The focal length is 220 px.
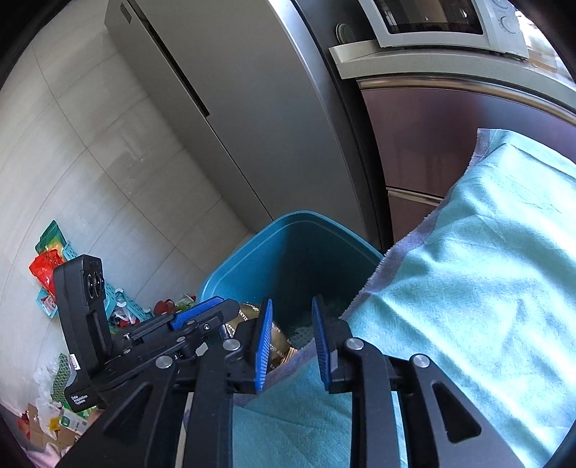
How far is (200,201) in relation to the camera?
3.936ft

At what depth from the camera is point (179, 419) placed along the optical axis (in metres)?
0.054

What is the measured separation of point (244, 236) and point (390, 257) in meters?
1.396

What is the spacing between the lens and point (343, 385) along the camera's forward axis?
0.219 ft

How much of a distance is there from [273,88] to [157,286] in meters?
1.215

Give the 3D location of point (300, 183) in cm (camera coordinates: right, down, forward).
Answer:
(3.3, -21.0, 68.8)

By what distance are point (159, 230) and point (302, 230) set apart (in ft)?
3.576

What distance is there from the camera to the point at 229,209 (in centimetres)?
134.7

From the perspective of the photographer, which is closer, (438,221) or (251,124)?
(438,221)

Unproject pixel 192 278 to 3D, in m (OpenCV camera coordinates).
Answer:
(-0.626, 0.188, 1.312)

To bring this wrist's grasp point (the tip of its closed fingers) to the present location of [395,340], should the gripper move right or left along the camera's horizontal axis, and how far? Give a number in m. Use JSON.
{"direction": "right", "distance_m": 0.053}

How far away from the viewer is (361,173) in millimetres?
550

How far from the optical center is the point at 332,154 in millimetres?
498

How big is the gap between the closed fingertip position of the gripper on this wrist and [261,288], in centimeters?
20.0

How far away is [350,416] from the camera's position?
8.1 cm

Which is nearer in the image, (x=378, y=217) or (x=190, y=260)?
(x=378, y=217)

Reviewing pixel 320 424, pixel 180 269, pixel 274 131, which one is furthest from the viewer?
pixel 180 269

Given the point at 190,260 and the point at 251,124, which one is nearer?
the point at 251,124

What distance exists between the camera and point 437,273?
4.10 inches

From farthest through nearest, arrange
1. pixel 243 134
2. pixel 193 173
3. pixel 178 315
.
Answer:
pixel 193 173 > pixel 243 134 > pixel 178 315

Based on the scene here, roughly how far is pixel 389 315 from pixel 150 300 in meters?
1.400

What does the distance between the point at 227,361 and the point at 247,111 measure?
646 millimetres

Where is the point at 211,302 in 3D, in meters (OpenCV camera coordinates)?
(-0.079, 0.054, 0.210)

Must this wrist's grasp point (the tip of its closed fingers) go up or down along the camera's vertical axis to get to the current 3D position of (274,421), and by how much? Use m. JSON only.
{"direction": "down", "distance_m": 0.056}

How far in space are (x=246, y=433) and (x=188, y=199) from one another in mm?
1252

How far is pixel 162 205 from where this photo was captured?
1.051 metres

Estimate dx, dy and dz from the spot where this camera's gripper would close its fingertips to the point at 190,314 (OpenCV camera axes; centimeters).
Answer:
(-9.7, 2.6, 6.3)
